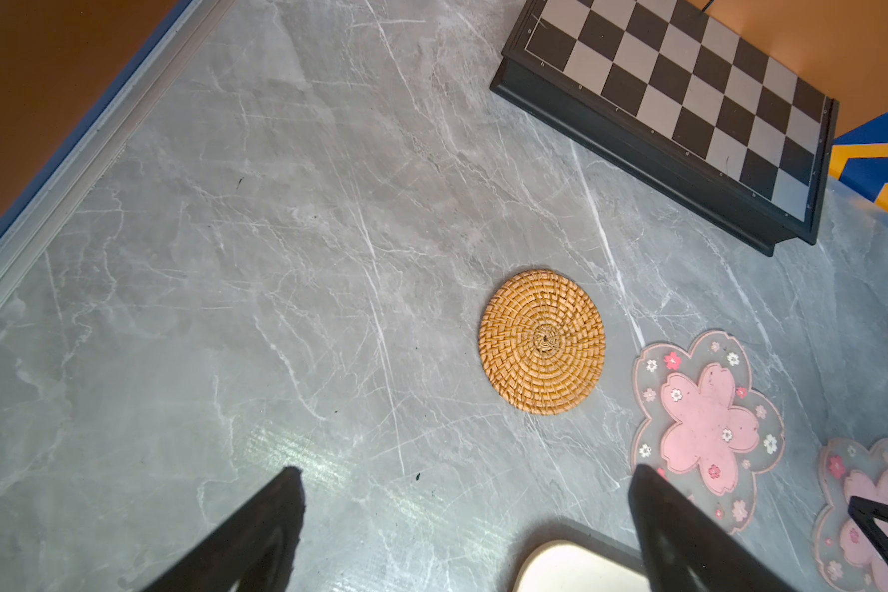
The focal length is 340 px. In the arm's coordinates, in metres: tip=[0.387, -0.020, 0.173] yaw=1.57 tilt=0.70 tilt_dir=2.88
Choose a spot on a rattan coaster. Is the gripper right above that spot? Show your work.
Rattan coaster: at (543, 342)
Going straight down, the gripper lands at: (419, 415)
Offset right in the image ≈ 0.098 m
Offset up in the image ≈ 0.050 m
Image right, in the arm's axes = (cos(yaw), sin(yaw)) = (cos(1.57), sin(1.57)) = (0.001, 1.000)
Image up, in the arm's axes = (-sin(yaw), cos(yaw)) = (-1.000, 0.001)
Move = offset right × image right + offset up × image up = 0.098 × (0.001, 1.000) + 0.050 × (-1.000, 0.001) = (-0.050, 0.098) m
New position = tip + move = (0.387, -0.020) + (-0.050, 0.098) = (0.337, 0.078) m
Length of the move = √((-0.050)² + 0.098²) = 0.110 m
Lined up (within 0.02 m)? 0.110 ≥ 0.02, so no
